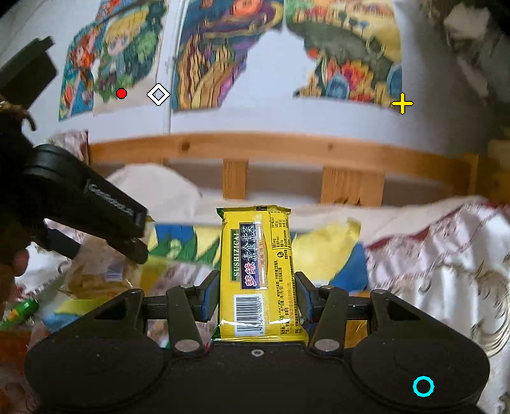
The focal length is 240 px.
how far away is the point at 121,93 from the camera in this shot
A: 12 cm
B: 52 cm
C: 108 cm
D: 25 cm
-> B
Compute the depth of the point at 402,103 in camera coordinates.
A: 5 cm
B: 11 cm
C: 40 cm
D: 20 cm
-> C
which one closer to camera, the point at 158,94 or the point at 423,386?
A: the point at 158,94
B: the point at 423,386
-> B
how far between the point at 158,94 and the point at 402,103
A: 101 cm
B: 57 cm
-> B
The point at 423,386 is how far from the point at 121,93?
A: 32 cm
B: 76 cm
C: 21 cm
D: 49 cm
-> B
